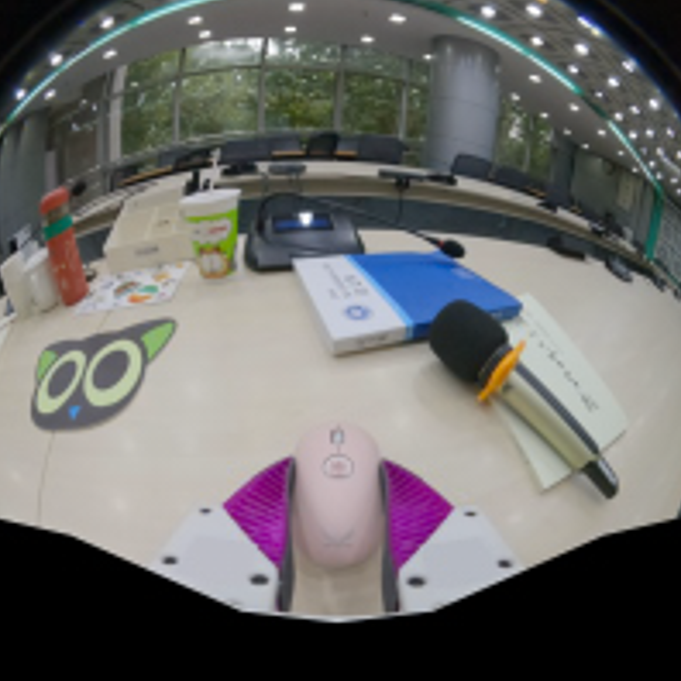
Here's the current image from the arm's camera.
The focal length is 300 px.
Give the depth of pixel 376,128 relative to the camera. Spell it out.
Four thousand two hundred twenty-two millimetres
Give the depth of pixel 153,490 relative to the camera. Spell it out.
One hundred eighty-one millimetres
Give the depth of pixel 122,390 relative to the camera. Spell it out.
Two hundred fifty-two millimetres
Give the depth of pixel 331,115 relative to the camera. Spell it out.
Three thousand nine hundred five millimetres
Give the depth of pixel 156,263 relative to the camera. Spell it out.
Four hundred eighty millimetres
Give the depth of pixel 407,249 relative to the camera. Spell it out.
Six hundred two millimetres
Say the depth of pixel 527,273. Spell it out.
Five hundred ninety-three millimetres
